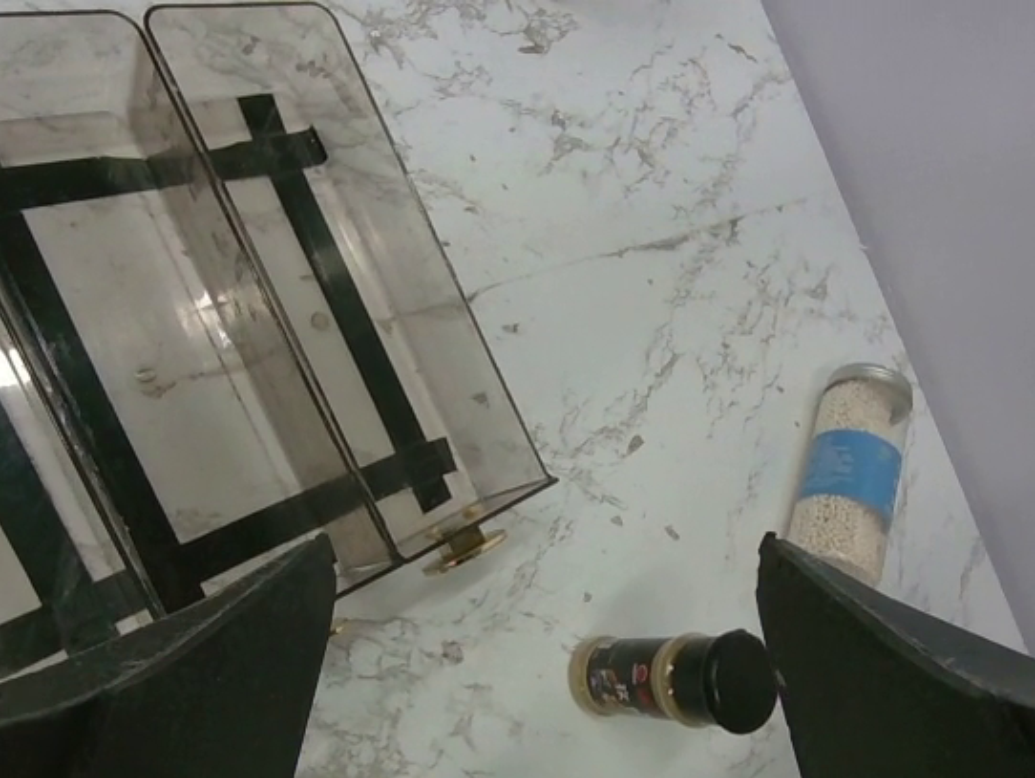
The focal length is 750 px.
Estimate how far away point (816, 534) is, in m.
0.455
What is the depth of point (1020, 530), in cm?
61.7
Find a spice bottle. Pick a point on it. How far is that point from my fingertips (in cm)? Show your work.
Where the fingertips would meet: pixel (544, 564), depth ≈ 14.9 cm
Spice bottle: pixel (852, 476), depth ≈ 46.5 cm
Forward = object depth - fingertip depth = 46.5 - 14.9 = 31.6 cm
Right of the fingertips ≈ 18.8 cm
Down from the fingertips ≈ -1.0 cm
Total distance = sqrt(forward^2 + right^2 + down^2) = sqrt(31.6^2 + 18.8^2 + (-1.0)^2) = 36.8 cm
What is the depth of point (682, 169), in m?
0.512
